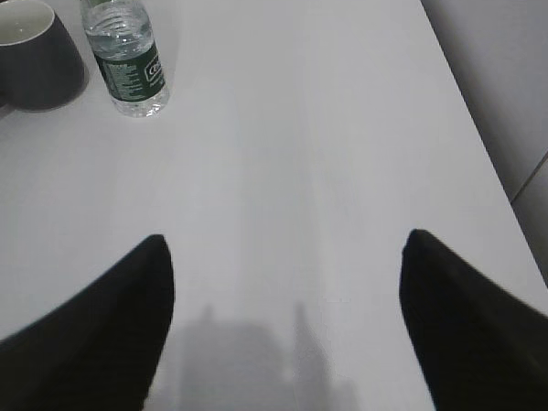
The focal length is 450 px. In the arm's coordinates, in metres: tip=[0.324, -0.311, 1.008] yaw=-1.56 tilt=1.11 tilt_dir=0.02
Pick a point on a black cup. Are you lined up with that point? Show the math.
Black cup: at (41, 63)
Spot straight below the gripper: below the picture
Gap right in the picture ≈ -0.226 m
Gap up in the picture ≈ 0.293 m
Picture right, in the arm's axes = (cos(yaw), sin(yaw)) = (cos(-1.56), sin(-1.56)) = (0.011, -1.000)
Picture up, in the arm's axes = (-sin(yaw), cos(yaw)) = (1.000, 0.011)
Move = gap right · picture right + gap up · picture up = -0.226 · (0.011, -1.000) + 0.293 · (1.000, 0.011) = (0.291, 0.229) m
Target = tip + move = (0.324, -0.311) + (0.291, 0.229) = (0.615, -0.082) m
Length of the move = √(0.291² + 0.229²) = 0.370 m
Lined up (within 0.02 m)? 0.370 ≥ 0.02, so no
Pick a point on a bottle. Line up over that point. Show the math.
Bottle: at (116, 22)
Spot straight below the gripper: below the picture
Gap right in the picture ≈ -0.145 m
Gap up in the picture ≈ 0.295 m
Picture right, in the arm's axes = (cos(yaw), sin(yaw)) = (cos(-1.56), sin(-1.56)) = (0.011, -1.000)
Picture up, in the arm's axes = (-sin(yaw), cos(yaw)) = (1.000, 0.011)
Move = gap right · picture right + gap up · picture up = -0.145 · (0.011, -1.000) + 0.295 · (1.000, 0.011) = (0.293, 0.148) m
Target = tip + move = (0.324, -0.311) + (0.293, 0.148) = (0.617, -0.163) m
Length of the move = √(0.293² + 0.148²) = 0.328 m
Lined up to begin with (within 0.02 m)? 0.328 ≥ 0.02, so no
